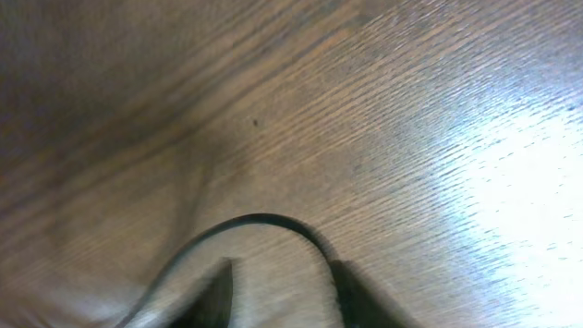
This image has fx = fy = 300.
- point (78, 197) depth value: 16 cm
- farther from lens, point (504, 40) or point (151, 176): Point (151, 176)
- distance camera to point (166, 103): 14 cm
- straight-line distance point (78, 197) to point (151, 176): 5 cm
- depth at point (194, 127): 14 cm
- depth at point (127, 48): 13 cm
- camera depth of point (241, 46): 13 cm
